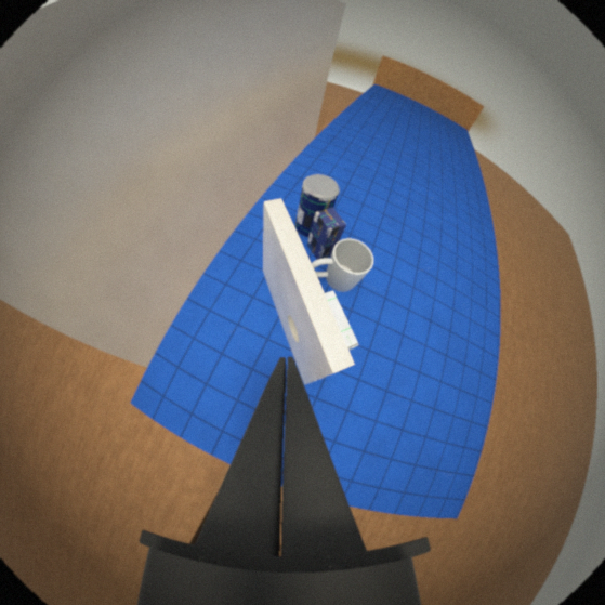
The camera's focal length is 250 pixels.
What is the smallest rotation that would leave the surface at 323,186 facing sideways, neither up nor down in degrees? 90 degrees
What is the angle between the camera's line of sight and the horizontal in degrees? 66 degrees
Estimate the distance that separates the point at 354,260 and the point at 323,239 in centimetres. 7.7cm
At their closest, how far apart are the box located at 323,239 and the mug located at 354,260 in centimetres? 1.4cm
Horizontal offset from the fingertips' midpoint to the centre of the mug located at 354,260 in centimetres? 23.6cm
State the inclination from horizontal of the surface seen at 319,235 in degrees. 90 degrees
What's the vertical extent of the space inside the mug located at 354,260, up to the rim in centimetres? 7.7cm
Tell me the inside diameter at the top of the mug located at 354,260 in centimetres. 6.6cm
